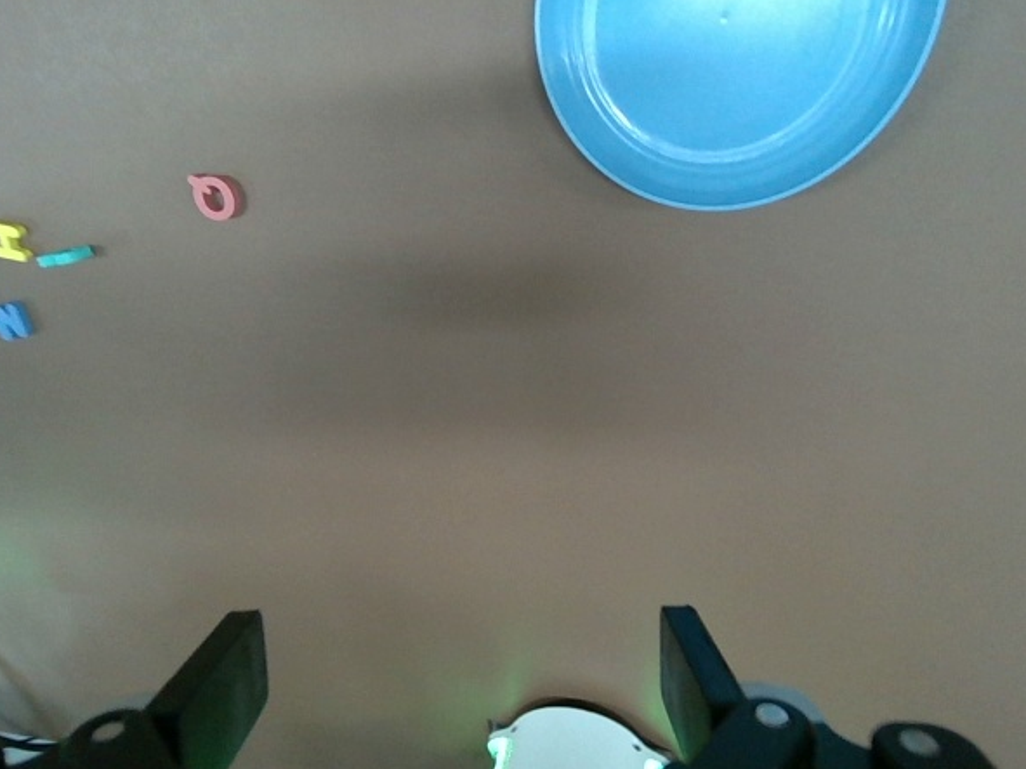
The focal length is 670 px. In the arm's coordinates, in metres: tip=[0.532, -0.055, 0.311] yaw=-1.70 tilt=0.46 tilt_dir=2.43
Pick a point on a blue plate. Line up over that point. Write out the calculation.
Blue plate: pixel (716, 82)
Spot straight below the gripper: (614, 238)
Gap right in the image ≈ 0.050 m
Gap up in the image ≈ 0.094 m
Image right, in the arm's axes = (cos(yaw), sin(yaw)) = (cos(-1.70), sin(-1.70)) = (-0.129, -0.992)
Image up, in the arm's axes = (-sin(yaw), cos(yaw)) = (0.992, -0.129)
Move = gap right × image right + gap up × image up = 0.050 × (-0.129, -0.992) + 0.094 × (0.992, -0.129) = (0.087, -0.062) m
Goal = tip + move = (0.532, -0.055) + (0.087, -0.062) = (0.619, -0.117) m
Distance to move = √(0.087² + (-0.062)²) = 0.107 m
Lined up to begin with (within 0.02 m)? 0.107 ≥ 0.02, so no
